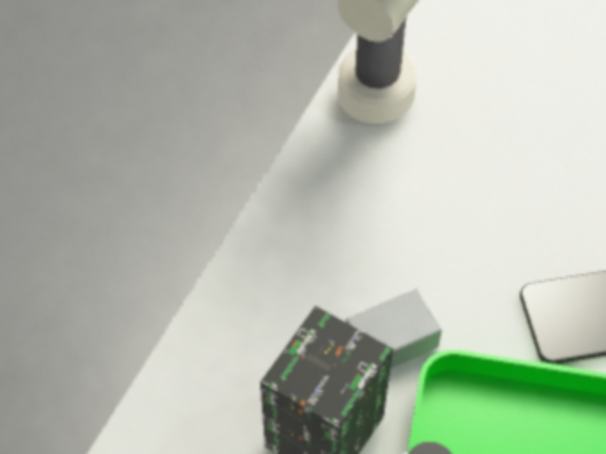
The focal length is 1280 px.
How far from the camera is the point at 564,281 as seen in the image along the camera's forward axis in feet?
3.54

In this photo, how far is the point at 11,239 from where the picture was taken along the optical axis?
2019 mm

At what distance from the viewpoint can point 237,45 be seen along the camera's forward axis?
7.291ft

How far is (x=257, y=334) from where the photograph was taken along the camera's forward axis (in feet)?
3.49

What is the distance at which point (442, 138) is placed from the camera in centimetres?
116.6

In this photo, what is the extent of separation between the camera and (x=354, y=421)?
0.92 metres

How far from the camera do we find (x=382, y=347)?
0.92m
